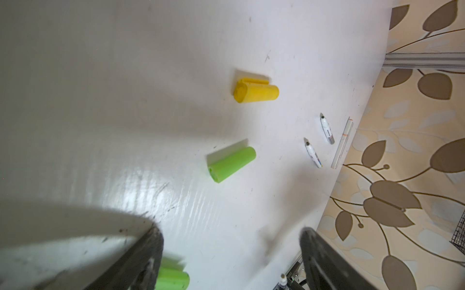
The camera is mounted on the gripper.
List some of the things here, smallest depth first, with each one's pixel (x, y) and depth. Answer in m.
yellow marker cap: [247, 90], 0.099 m
green marker cap: [220, 170], 0.109 m
white marker: [311, 151], 0.251 m
white marker: [325, 126], 0.269 m
thin white pen: [346, 134], 0.434 m

